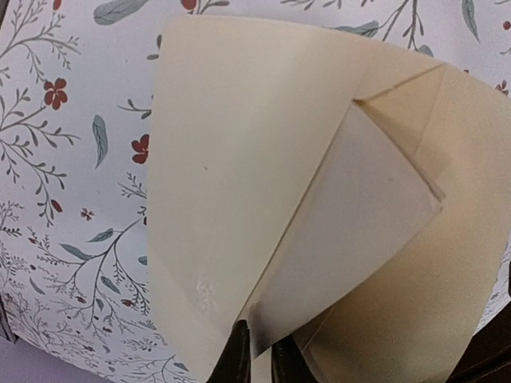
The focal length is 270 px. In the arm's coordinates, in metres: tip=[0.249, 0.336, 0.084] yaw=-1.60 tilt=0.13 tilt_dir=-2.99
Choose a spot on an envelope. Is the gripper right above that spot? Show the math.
Envelope: pixel (403, 327)
Going straight down, the gripper lands at: (260, 329)
Error right in the image ≈ 0.037 m
Error up in the image ≈ 0.033 m
Image right, in the arm's axes = (cos(yaw), sin(yaw)) = (cos(-1.60), sin(-1.60)) = (-0.029, -1.000)
Image up, in the arm's axes = (-sin(yaw), cos(yaw)) = (1.000, -0.029)
Move = error right × image right + error up × image up = 0.037 × (-0.029, -1.000) + 0.033 × (1.000, -0.029) = (0.032, -0.038) m
Target = tip + move = (0.249, 0.336) + (0.032, -0.038) = (0.281, 0.298) m
Length of the move = √(0.032² + (-0.038)²) = 0.050 m
Lined up (within 0.02 m)? 0.050 ≥ 0.02, so no
